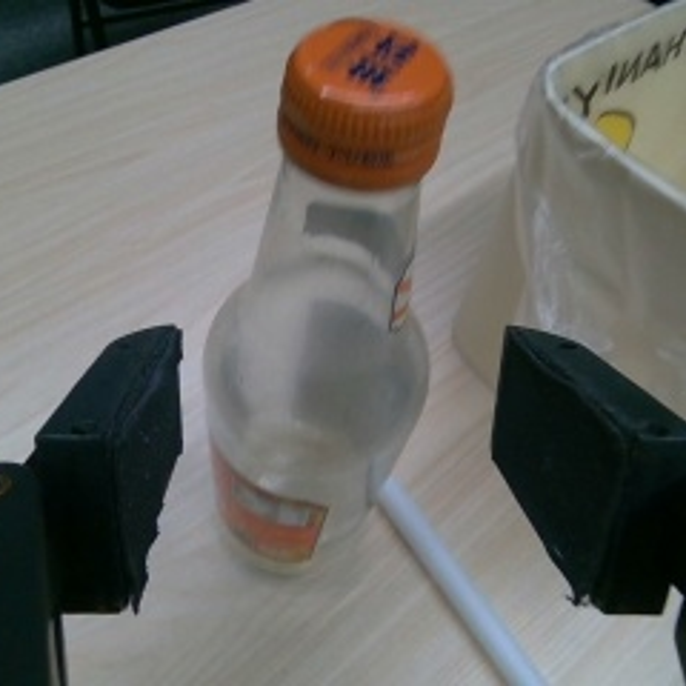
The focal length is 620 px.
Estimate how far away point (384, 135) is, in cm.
9.6
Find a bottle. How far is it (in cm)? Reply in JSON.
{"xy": [315, 347], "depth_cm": 14.1}
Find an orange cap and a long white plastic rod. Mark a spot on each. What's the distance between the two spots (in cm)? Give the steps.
Orange cap: at (367, 92), depth ≈ 9.4 cm
Long white plastic rod: at (493, 635), depth ≈ 24.3 cm
Gap in the image plane ≈ 16.9 cm
Depth gap = 24.3 - 9.4 = 14.9 cm
Distance = sqrt(gap in the image plane^2 + depth gap^2) = sqrt(16.9^2 + 14.9^2) = 22.5 cm
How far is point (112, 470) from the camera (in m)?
0.07
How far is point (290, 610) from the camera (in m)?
0.25
